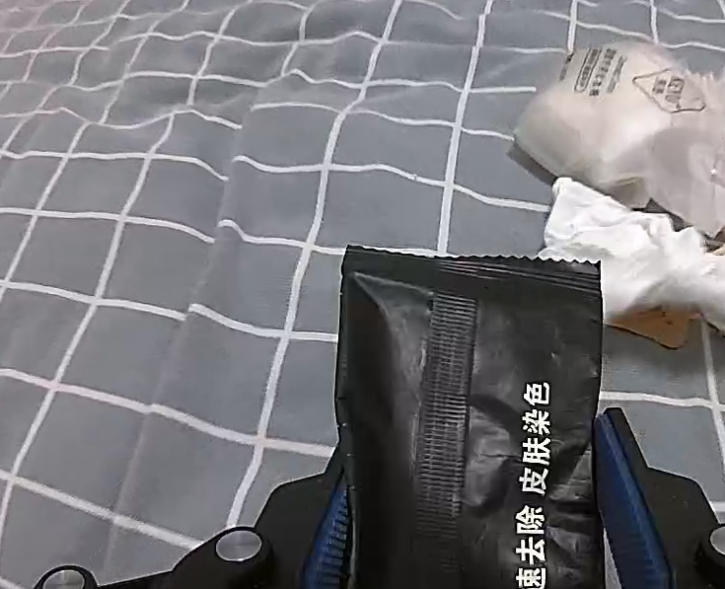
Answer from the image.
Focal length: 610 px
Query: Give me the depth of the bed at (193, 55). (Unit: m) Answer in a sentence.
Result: The camera is separated from the bed at (193, 55) by 0.308 metres.
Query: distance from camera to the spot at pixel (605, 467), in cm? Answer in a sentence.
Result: The distance from the camera to the spot at pixel (605, 467) is 9.7 centimetres.
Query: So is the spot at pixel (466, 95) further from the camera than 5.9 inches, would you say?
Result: yes
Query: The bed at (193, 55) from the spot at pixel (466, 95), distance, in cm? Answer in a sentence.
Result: The vector from the bed at (193, 55) to the spot at pixel (466, 95) has a length of 15.4 centimetres.
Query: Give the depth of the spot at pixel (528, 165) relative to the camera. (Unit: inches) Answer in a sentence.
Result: Measured from the camera, the spot at pixel (528, 165) is 9.2 inches away.
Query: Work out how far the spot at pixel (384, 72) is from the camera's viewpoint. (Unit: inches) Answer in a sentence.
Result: The z-distance from the camera to the spot at pixel (384, 72) is 11.0 inches.
